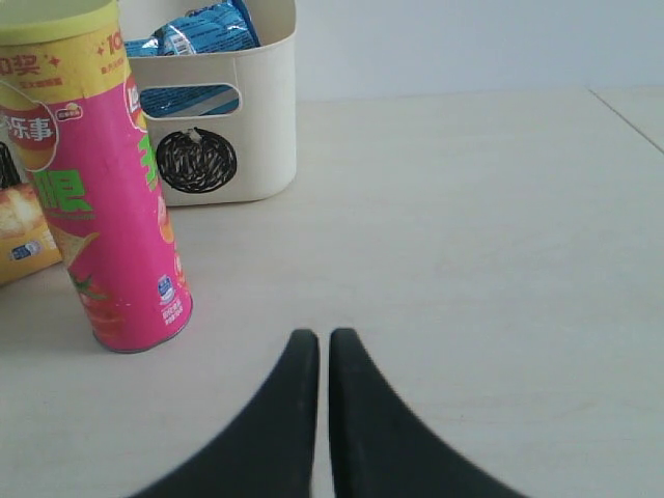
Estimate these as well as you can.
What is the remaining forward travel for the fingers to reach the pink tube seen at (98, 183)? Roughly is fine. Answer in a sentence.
The gripper's remaining advance to be level with the pink tube seen at (98, 183) is 6 inches.

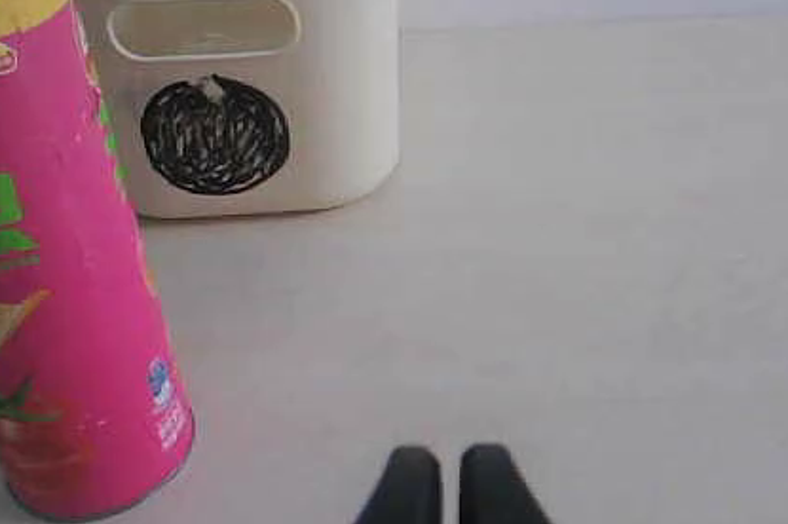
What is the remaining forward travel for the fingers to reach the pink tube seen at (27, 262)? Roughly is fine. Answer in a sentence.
The gripper's remaining advance to be level with the pink tube seen at (27, 262) is 6 inches.

